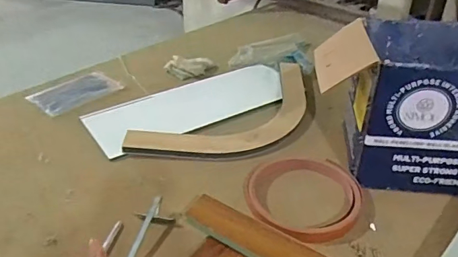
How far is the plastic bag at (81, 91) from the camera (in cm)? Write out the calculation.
Endpoints: (25, 98), (124, 86)
True span ~ 22.5 cm
Apparent span = sqrt((124 - 25)**2 + (98 - 86)**2) = 100 px
Focal length ~ 440 px
Distance from the camera = focal length * true span / apparent span = 440 * 22.5 / 100 = 99.0 cm
